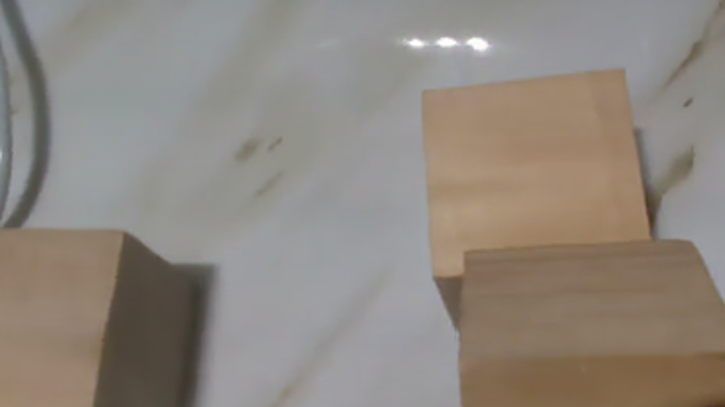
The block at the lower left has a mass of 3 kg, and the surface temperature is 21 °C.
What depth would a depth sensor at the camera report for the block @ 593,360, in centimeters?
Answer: 17.8 centimeters
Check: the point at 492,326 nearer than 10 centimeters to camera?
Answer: No
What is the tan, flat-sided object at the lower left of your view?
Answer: It is a wooden block.
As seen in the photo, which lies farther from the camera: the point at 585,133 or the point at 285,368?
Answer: The point at 285,368
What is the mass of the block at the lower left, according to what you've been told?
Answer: The block at the lower left has a mass of 3 kg.
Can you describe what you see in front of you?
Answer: I see several light wooden blocks on a glossy white surface with brownish, marble-like streaks. One is at the lower left, and two are close together on the right. A curved, pale cable-like object is at the upper left edge, and a few bright reflections shine near the top.
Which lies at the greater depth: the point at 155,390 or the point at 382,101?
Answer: The point at 382,101
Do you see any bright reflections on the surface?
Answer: Yes, there are a few bright spots of light near the top.
